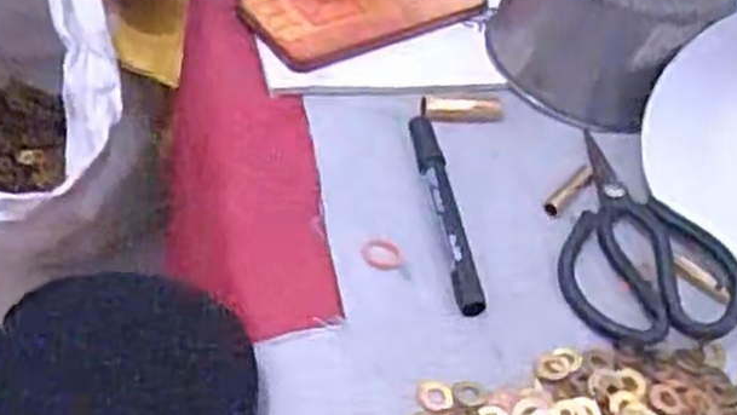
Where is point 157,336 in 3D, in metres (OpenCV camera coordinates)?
(-0.089, 0.055, 0.408)

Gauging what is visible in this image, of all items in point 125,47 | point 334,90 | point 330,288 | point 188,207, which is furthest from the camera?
point 125,47

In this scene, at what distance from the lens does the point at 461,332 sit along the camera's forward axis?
0.47m

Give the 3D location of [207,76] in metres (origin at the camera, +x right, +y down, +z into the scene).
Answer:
(-0.099, -0.080, 0.583)

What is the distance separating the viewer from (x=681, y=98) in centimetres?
55.1

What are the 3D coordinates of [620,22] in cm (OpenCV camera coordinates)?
(14.4, -10.6, 54.6)

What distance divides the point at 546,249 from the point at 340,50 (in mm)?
179

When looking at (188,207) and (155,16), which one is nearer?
(188,207)

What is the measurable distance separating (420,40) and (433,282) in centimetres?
19.0

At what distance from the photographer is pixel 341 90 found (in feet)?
1.88

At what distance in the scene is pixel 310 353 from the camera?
446mm

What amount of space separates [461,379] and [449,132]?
0.17 meters

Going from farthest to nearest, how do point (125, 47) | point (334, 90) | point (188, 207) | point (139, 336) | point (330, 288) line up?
point (125, 47) > point (334, 90) > point (188, 207) > point (330, 288) > point (139, 336)

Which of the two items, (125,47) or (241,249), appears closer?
(241,249)

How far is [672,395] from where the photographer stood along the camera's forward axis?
1.459 feet

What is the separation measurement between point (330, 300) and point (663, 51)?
0.813 feet

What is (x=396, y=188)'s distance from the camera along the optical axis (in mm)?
522

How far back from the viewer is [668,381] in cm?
45.6

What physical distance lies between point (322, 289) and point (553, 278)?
0.420 ft

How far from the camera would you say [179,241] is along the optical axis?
0.50 metres

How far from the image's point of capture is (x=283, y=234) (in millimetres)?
491

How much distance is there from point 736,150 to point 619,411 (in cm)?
19.3
